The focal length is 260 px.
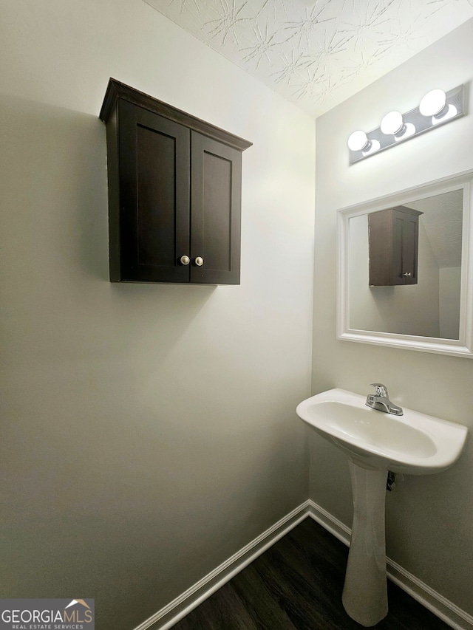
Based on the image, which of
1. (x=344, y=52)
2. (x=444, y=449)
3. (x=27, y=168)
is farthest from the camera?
(x=344, y=52)

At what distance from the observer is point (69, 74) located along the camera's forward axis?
908 mm

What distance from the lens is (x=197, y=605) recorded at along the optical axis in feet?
4.22

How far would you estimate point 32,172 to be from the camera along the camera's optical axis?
2.82ft

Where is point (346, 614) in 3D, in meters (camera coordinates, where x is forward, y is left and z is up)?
(1.24, -0.52, -1.41)

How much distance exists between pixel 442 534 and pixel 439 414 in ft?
1.81

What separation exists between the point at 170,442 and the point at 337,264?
134 centimetres

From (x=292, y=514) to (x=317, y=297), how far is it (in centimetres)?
144

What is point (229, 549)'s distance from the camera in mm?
1428

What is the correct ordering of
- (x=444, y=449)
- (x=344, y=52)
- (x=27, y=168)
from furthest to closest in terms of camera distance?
(x=344, y=52) → (x=444, y=449) → (x=27, y=168)

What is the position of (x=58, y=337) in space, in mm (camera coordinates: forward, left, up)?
(924, 622, -80)

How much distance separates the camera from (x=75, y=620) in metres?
0.97

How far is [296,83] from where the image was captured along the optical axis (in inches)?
55.9

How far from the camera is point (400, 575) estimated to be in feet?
4.46

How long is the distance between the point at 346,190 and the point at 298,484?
191 cm

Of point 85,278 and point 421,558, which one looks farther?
point 421,558

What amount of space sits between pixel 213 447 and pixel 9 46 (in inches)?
66.6

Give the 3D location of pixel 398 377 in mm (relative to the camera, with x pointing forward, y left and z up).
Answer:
(1379, -847, -324)

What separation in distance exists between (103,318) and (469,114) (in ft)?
5.65

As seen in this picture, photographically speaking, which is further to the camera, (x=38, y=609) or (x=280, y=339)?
(x=280, y=339)

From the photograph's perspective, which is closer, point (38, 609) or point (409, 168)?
point (38, 609)

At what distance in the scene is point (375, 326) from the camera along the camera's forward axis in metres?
1.47

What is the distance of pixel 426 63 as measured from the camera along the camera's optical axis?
4.02ft
